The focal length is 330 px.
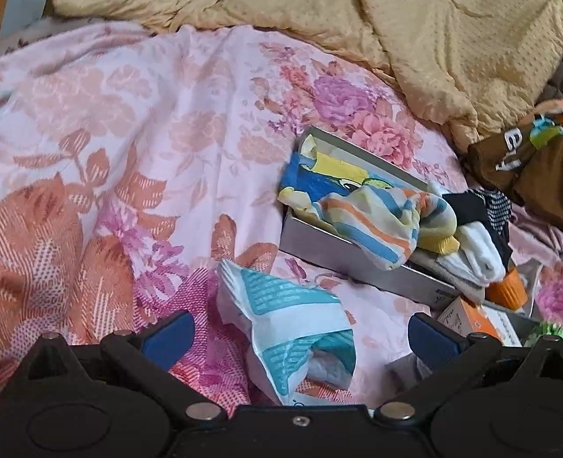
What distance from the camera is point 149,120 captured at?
19.2cm

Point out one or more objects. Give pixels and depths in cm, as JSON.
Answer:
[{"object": "yellow quilt", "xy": [342, 9], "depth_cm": 59.4}, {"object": "pink floral bedsheet", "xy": [129, 116], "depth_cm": 16.4}, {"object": "brown garment", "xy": [550, 169], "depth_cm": 49.2}]

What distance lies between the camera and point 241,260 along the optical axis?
8.75 inches

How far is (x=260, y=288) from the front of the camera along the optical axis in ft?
0.483

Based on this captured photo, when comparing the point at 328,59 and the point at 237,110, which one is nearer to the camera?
the point at 237,110

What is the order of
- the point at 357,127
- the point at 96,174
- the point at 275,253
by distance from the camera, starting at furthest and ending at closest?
the point at 357,127 > the point at 275,253 > the point at 96,174

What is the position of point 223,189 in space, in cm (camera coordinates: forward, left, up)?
(28.0, 4.9, 3.3)

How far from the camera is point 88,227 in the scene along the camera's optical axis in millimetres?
108

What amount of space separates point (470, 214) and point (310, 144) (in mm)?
240

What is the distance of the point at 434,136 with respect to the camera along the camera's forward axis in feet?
2.064

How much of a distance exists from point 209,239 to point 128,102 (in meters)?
0.097

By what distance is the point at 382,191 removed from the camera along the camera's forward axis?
307 mm

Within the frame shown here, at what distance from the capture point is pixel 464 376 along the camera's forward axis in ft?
0.221

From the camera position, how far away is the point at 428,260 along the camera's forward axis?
0.952 feet

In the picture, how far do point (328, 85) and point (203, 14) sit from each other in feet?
0.857

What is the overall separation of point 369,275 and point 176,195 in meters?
0.174

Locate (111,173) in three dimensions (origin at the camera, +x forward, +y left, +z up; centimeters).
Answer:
(13.0, 7.4, 2.4)

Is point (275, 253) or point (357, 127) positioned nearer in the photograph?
point (275, 253)
